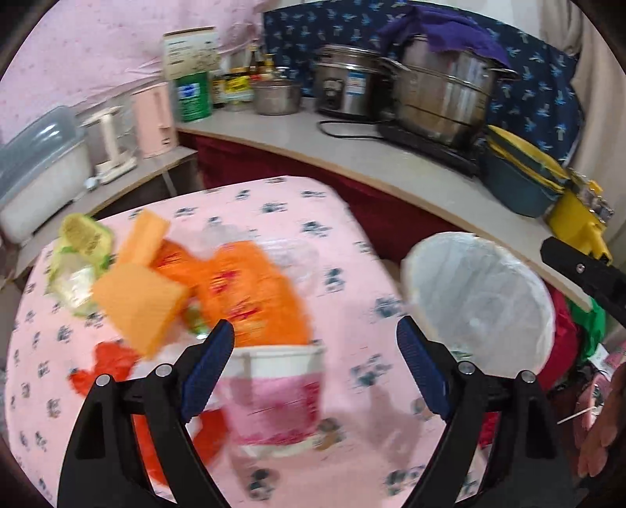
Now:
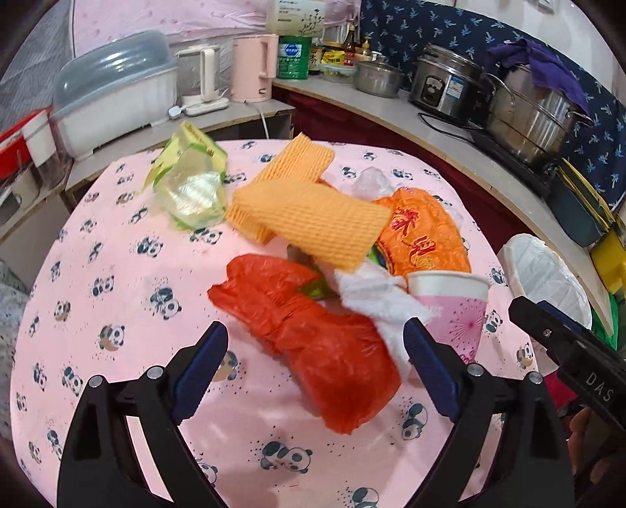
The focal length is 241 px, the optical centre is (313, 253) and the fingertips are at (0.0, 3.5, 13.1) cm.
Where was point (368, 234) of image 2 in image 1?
[160, 320]
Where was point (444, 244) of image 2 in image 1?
[270, 301]
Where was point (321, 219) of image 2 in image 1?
[133, 308]
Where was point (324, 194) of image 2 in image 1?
[141, 279]
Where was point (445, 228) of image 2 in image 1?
[270, 282]
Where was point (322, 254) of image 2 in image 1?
[133, 343]
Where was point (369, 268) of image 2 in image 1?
[171, 350]
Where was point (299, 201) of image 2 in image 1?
[123, 292]
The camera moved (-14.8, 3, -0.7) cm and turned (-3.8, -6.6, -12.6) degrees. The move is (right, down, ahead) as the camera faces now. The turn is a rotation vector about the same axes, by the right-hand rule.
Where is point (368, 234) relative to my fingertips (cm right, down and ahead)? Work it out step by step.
In image 1: (160, 320)
Lens distortion: too large to triangulate
Depth by eye ≈ 17.3 cm
Right of the camera = (x - centre x) · depth / focal length = (368 - 313) · 17.3 / 241 = 3.9 cm
Down from the camera = (y - centre y) · depth / focal length = (234 - 253) · 17.3 / 241 = -1.4 cm
From the fingertips = (right, down, depth) - fingertips = (3.9, -1.4, 17.3) - (0.0, 3.5, 13.1) = (3.9, -4.9, 4.2) cm
Is that point where the fingertips would close? no
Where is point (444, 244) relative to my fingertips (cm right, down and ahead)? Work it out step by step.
In image 1: (270, 301)
Lens distortion: too large to triangulate
Depth by eye ≈ 21.2 cm
Right of the camera ≈ 12.8 cm
Down from the camera ≈ -0.9 cm
From the fingertips = (right, down, depth) - fingertips = (12.8, -0.9, 21.2) - (0.0, 3.5, 13.1) = (12.8, -4.4, 8.1) cm
Is that point where the fingertips would close? no
